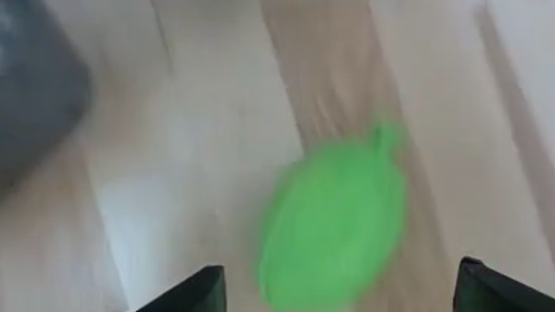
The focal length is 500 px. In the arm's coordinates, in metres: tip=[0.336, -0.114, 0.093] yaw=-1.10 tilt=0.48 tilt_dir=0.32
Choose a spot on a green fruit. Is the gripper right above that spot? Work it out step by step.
Green fruit: at (331, 221)
Going straight down, the gripper lands at: (309, 277)
Gap right in the picture ~ 0.006 m
Gap up in the picture ~ 0.018 m
Picture right, in the arm's axes = (cos(yaw), sin(yaw)) = (cos(-1.10), sin(-1.10)) = (0.454, -0.891)
Picture up, in the arm's axes = (-sin(yaw), cos(yaw)) = (0.891, 0.454)
Move = gap right * picture right + gap up * picture up = 0.006 * (0.454, -0.891) + 0.018 * (0.891, 0.454) = (0.019, 0.003) m
Goal = tip + move = (0.336, -0.114) + (0.019, 0.003) = (0.355, -0.111) m
Length of the move = sqrt(0.019**2 + 0.003**2) = 0.019 m
Lined up (within 0.02 m)? 0.019 < 0.02, so yes
